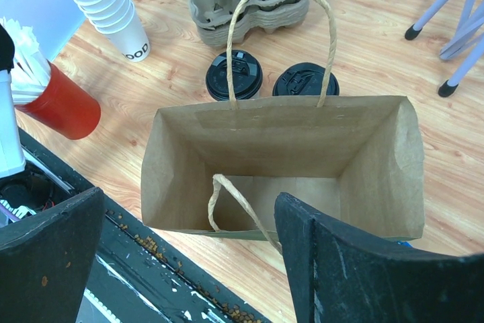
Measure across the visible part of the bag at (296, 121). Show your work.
Real size ≈ 22.0 cm
Edge pixels: (153, 124), (417, 119)
Size in pixels = sqrt((417 - 153)^2 + (124 - 119)^2) = 264 px
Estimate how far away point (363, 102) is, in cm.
24.1
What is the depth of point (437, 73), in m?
0.483
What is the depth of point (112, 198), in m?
0.565
